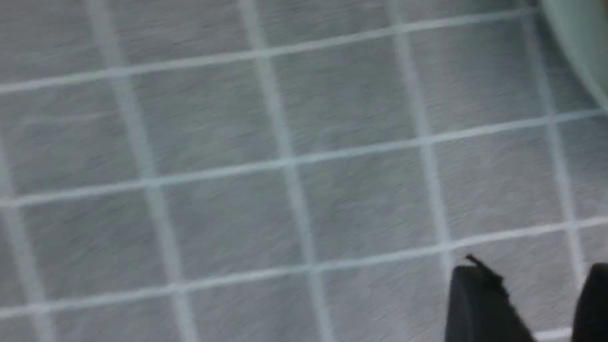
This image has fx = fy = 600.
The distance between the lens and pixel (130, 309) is 19.2 cm.
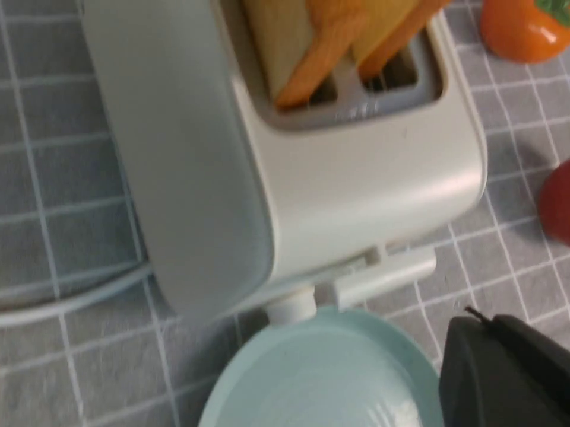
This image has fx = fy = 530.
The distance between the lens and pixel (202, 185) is 22.0 cm.
